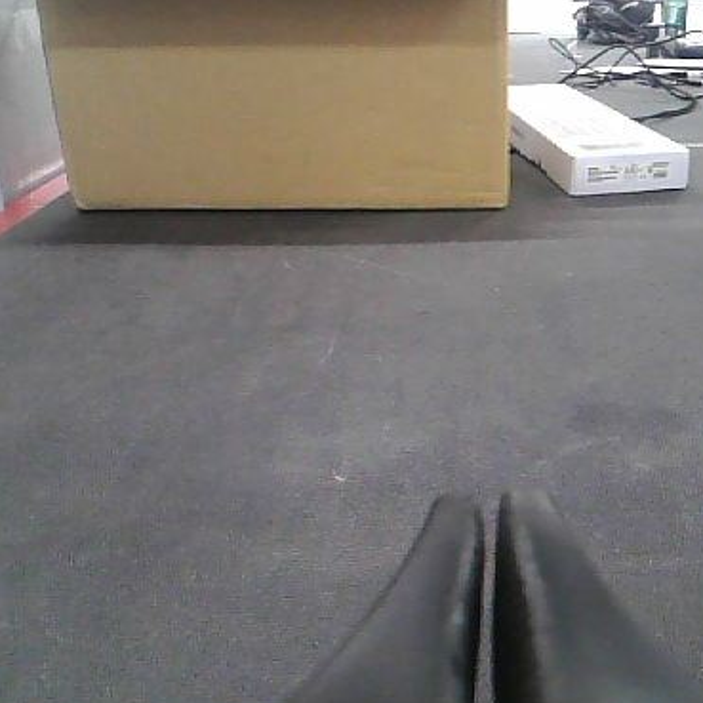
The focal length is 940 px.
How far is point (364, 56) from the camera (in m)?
0.91
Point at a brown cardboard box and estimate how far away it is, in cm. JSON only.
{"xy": [279, 86], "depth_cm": 92.4}
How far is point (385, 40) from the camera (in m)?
0.91
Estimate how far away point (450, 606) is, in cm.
8.7
